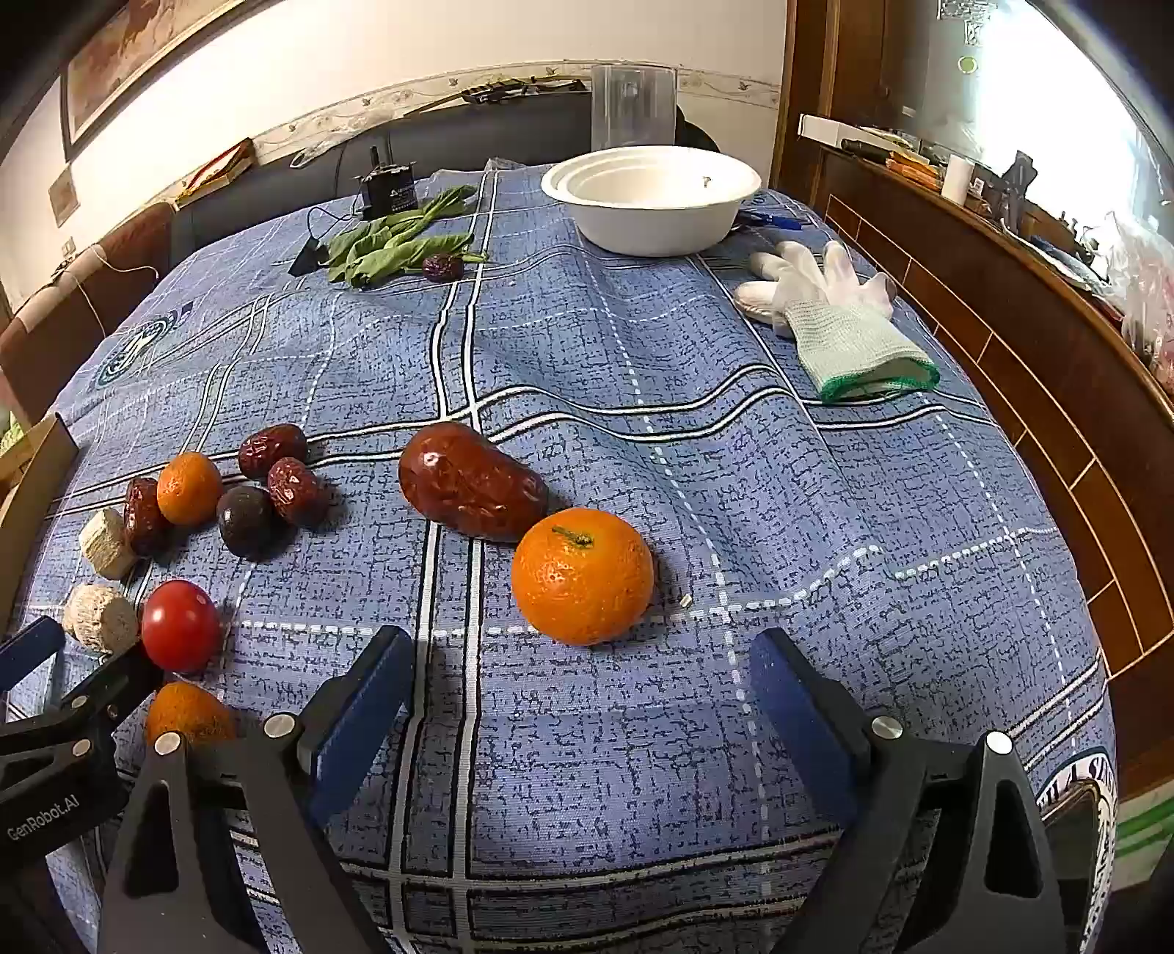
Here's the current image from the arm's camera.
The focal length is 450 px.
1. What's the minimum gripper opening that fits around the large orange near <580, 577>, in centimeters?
3.4 cm
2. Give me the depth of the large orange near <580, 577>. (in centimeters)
10.0 cm
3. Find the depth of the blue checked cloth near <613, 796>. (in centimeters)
8.5 cm
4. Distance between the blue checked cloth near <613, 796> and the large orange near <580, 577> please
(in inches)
2.0 in
